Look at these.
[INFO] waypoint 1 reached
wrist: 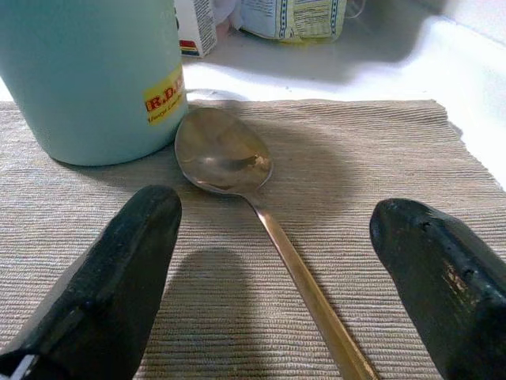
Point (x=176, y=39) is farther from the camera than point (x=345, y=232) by 1 inch.
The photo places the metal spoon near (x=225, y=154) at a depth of 5 inches.
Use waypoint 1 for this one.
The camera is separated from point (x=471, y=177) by 5 inches.
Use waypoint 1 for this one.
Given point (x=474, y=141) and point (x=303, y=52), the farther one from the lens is point (x=303, y=52).
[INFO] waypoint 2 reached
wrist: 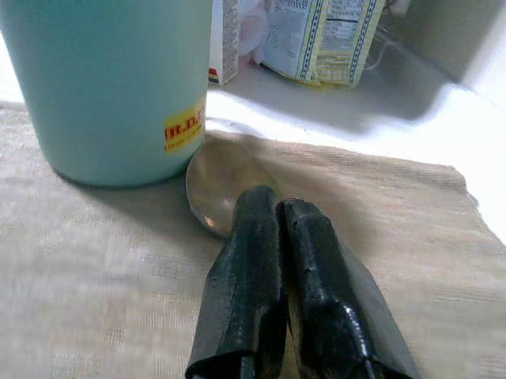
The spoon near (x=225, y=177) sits 5 inches from the camera.
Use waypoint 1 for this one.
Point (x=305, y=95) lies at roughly 8 inches from the camera.
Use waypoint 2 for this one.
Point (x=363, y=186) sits 6 inches from the camera.
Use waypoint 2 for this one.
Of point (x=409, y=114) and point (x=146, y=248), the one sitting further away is point (x=409, y=114).
